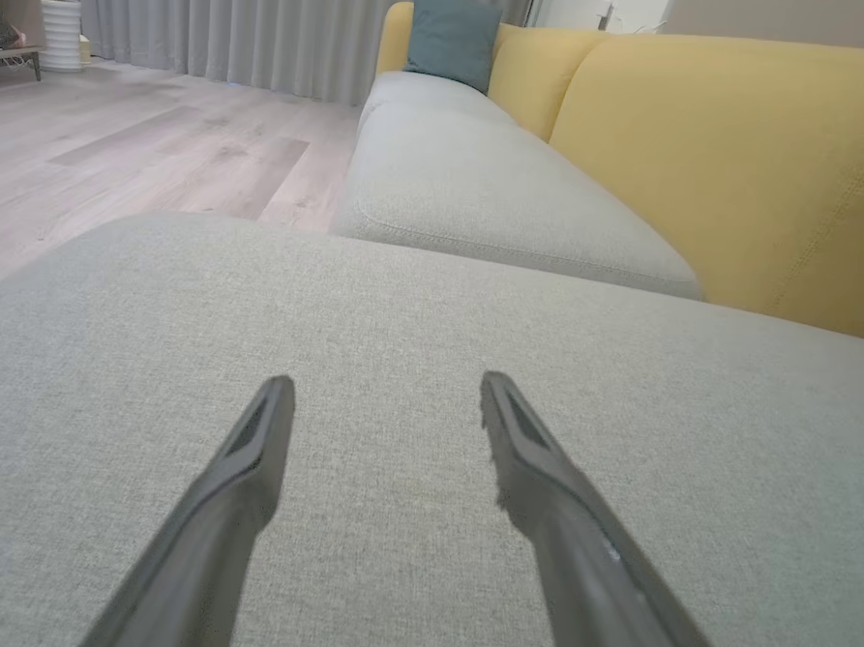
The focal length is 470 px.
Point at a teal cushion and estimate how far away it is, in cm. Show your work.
Location: (456, 23)
Edges: (411, 31), (493, 47)
Span in pixels = sqrt((493 - 411)^2 + (47 - 31)^2) = 84 px
Physical span ≈ 43.6 cm
Depth = focal length * physical span / span in pixels = 470 * 43.6 / 84 = 244.0 cm
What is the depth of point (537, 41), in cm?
187.7
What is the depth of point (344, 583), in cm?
19.0
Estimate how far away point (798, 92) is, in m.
0.64
